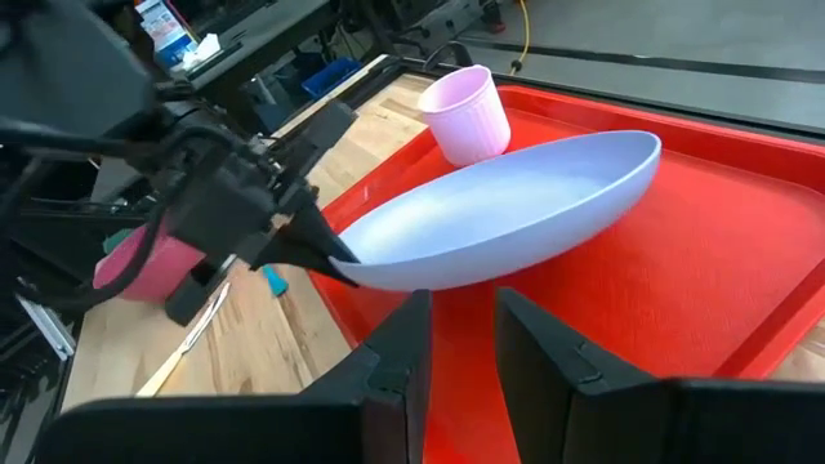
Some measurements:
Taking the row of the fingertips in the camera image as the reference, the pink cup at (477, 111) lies above it.
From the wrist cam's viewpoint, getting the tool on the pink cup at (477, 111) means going up.
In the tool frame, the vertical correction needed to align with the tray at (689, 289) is 8.0 cm down.
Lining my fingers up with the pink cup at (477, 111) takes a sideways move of 4.5 cm right.
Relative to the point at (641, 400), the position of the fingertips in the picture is higher.
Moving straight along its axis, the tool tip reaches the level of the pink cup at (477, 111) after 35.3 cm.
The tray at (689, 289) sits 25.1 cm from the gripper's fingertips.
